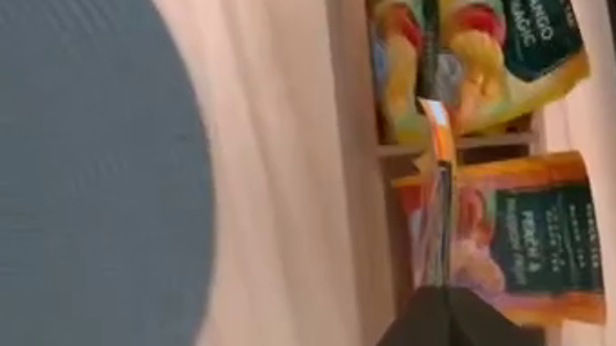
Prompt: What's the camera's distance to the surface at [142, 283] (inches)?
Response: Close to 10.4 inches.

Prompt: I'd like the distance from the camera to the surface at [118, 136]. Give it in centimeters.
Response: 26.4 centimeters, roughly.

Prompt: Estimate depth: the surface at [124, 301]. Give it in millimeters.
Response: The surface at [124, 301] sits about 263 millimeters away.

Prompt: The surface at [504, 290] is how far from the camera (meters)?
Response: It's about 0.229 meters away.

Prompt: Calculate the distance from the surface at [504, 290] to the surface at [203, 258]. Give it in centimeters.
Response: Roughly 13.1 centimeters.

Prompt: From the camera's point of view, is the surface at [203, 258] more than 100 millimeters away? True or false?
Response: True.

